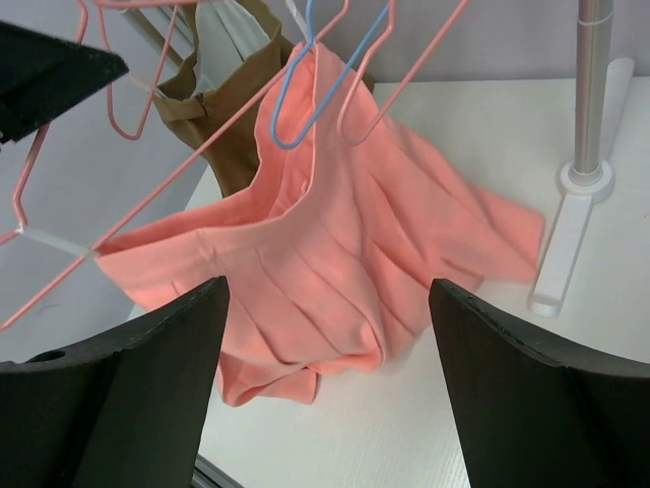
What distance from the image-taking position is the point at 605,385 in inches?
2.31

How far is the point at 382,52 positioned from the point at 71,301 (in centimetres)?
74.2

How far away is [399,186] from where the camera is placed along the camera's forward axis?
487 mm

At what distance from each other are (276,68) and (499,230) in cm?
34.8

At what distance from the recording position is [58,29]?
0.674 metres

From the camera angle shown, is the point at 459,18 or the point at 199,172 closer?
the point at 459,18

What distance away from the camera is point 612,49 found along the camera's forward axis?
1.768ft

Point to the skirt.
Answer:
[336,264]

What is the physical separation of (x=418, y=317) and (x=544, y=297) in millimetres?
149

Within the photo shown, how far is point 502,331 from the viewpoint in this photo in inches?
3.79

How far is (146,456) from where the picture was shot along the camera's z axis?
8.9 cm

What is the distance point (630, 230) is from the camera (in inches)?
18.71

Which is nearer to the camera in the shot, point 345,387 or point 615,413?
point 615,413

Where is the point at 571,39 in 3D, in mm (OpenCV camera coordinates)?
(329, -258, 546)

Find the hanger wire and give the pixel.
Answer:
(183, 168)

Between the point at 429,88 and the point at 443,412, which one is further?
the point at 429,88

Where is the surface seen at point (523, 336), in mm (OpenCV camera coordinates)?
(45, 24, 92)

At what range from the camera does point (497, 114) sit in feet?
2.060

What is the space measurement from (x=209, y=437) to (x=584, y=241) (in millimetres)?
590
